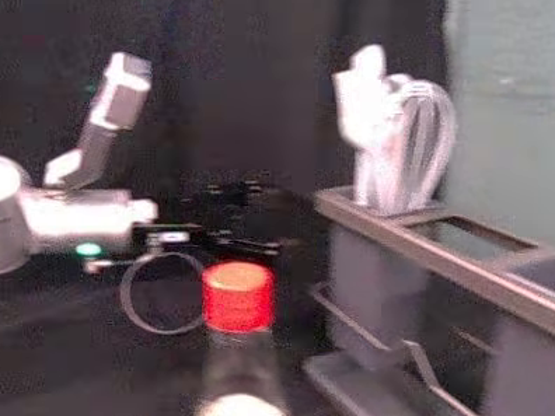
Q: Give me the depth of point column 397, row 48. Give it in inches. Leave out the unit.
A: 38.1
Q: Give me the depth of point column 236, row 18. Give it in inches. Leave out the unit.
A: 34.5
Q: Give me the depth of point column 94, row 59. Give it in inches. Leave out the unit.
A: 31.6
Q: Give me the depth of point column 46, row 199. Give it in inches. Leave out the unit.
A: 17.5
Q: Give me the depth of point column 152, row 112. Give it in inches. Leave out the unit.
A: 33.9
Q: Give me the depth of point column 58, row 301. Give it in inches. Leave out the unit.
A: 22.5
